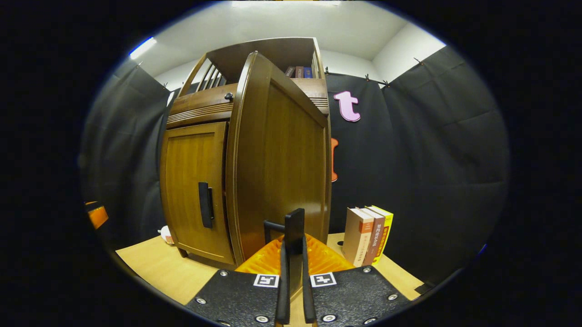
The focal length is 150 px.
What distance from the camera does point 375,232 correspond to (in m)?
0.396

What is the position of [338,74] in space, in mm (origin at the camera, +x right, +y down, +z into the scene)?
(403, -912, 966)

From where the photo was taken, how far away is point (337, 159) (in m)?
0.905

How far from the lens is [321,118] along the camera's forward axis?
0.339 m

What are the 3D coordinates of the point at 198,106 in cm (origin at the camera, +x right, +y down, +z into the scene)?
(-32.4, -23.6, 38.3)

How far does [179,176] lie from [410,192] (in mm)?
1252

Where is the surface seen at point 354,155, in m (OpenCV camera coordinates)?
(0.420, -0.091, 0.902)

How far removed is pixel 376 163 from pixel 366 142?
0.588 ft

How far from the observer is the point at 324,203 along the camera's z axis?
1.190 feet

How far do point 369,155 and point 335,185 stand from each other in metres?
0.340

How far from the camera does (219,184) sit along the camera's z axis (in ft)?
1.224

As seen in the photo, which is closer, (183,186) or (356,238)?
(183,186)

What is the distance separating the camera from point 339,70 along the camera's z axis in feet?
3.480

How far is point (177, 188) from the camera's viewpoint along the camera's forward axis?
1.228 ft

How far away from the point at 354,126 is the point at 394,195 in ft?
2.115

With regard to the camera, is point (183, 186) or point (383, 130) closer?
point (183, 186)

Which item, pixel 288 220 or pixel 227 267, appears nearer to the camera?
pixel 288 220

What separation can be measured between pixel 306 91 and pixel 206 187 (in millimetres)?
421

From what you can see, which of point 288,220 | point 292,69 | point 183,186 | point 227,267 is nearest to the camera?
point 288,220

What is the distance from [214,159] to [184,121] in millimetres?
217

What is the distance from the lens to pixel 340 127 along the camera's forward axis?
0.919 metres

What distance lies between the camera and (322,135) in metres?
0.354

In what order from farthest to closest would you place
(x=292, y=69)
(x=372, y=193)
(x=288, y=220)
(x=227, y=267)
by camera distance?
(x=372, y=193), (x=292, y=69), (x=227, y=267), (x=288, y=220)
